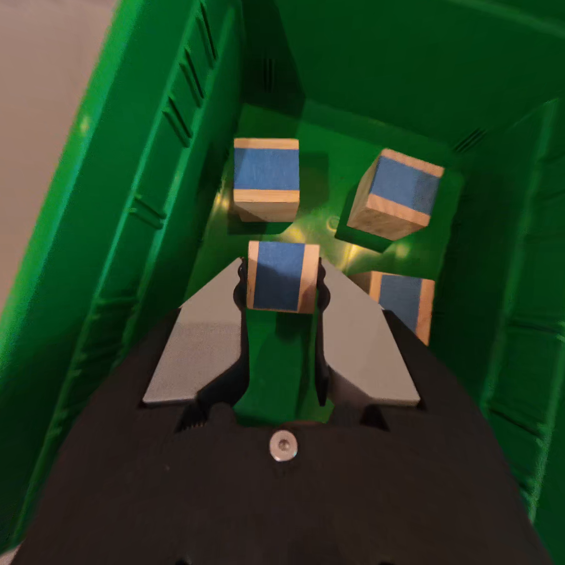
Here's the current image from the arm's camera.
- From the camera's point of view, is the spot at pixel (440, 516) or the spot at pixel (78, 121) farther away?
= spot at pixel (78, 121)
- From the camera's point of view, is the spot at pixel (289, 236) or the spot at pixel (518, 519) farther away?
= spot at pixel (289, 236)
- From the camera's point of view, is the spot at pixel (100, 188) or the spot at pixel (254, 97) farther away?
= spot at pixel (254, 97)
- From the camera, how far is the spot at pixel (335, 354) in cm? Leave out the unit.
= 7.5
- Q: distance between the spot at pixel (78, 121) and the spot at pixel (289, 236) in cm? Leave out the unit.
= 12.6
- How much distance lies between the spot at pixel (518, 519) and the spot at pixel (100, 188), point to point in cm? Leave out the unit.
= 14.0
